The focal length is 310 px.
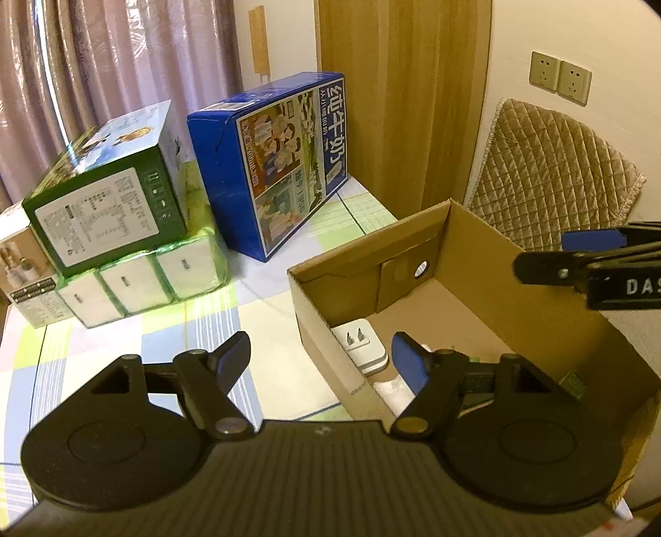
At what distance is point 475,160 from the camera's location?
32.13 inches

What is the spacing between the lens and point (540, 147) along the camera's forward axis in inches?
21.69

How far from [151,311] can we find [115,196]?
0.601ft

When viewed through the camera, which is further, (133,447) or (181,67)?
(181,67)

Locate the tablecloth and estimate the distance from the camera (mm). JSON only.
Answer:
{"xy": [164, 350], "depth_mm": 351}

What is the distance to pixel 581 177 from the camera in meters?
0.472

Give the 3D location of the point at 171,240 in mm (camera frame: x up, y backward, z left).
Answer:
(27, -355, 189)

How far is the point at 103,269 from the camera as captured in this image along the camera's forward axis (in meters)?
0.327

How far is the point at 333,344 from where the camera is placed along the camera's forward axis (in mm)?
223

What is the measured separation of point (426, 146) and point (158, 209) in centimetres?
65.7

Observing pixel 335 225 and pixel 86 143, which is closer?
pixel 86 143

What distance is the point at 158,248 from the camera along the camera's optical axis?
0.350 meters

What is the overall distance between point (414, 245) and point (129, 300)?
383 mm

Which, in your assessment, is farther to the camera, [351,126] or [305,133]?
[351,126]

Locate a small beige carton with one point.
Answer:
(25, 281)

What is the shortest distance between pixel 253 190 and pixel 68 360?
37.9 cm

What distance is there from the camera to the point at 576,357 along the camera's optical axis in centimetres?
23.3

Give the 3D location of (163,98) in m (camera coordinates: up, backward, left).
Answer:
(0.666, -1.012, 0.648)

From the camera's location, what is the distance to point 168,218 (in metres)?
0.335
